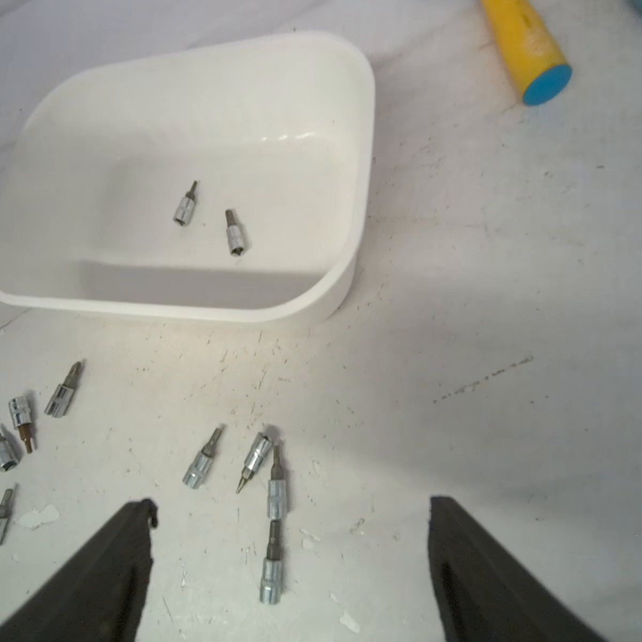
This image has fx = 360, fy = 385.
tool tip to the yellow handle along axis:
186mm
the yellow handle horizontal side vs hand:
right
